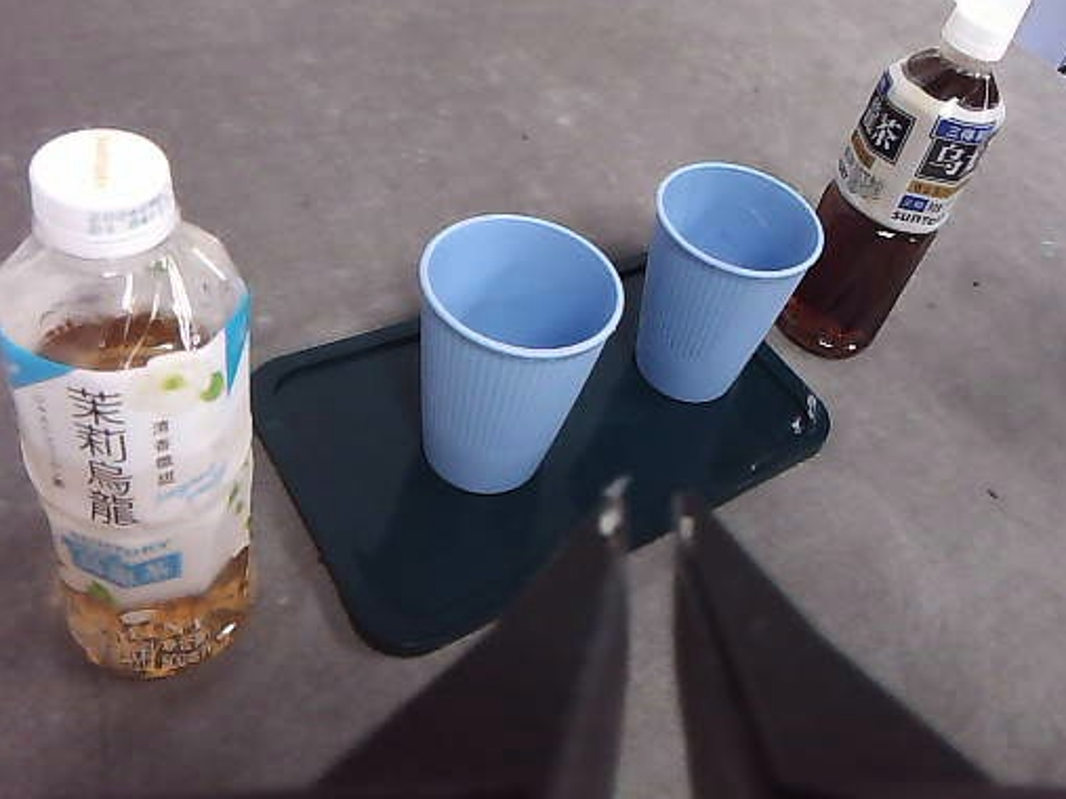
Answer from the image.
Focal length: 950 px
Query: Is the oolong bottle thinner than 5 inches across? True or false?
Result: True
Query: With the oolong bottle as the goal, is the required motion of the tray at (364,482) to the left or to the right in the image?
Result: right
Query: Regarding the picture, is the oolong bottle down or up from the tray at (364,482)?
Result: up
